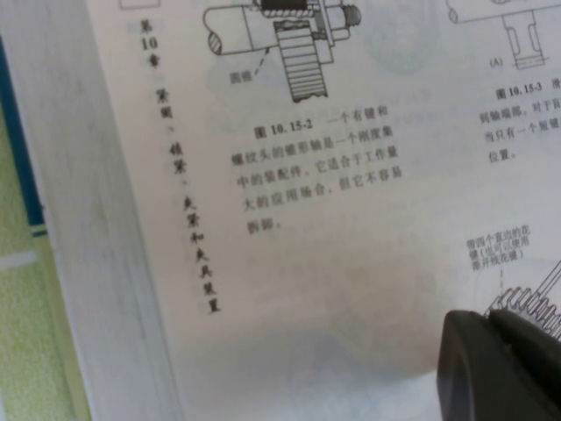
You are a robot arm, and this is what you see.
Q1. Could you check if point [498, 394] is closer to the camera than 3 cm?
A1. no

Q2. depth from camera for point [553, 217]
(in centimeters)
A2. 13.3 cm or so.

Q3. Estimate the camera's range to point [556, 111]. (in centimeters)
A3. That's 13.6 cm.

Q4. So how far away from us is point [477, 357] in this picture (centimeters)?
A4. Close to 8.9 cm.

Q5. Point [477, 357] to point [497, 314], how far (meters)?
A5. It's about 0.022 m.

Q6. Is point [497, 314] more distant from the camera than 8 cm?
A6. yes

